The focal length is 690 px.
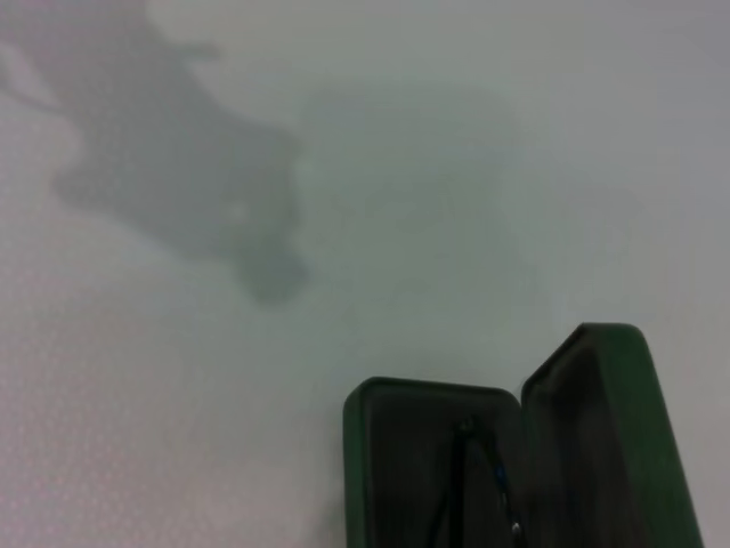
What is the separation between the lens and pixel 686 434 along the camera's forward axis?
308 mm

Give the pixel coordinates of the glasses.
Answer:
(457, 492)

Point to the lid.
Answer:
(610, 434)

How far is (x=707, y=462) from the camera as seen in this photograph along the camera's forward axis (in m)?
0.309

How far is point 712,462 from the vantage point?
0.311 m
